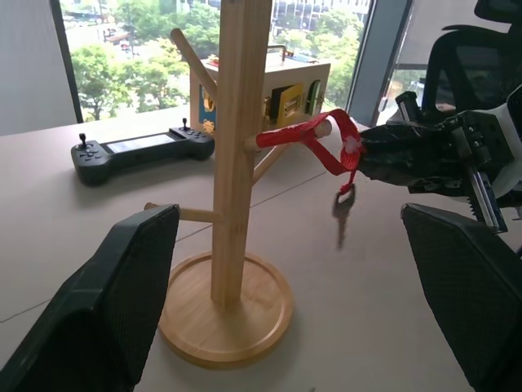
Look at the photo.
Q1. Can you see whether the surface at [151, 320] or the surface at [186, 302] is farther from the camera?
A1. the surface at [186, 302]

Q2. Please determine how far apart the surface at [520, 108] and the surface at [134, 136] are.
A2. 0.549 meters

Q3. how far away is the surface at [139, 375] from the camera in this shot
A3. 0.071 meters

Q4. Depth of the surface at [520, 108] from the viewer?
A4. 0.198 meters

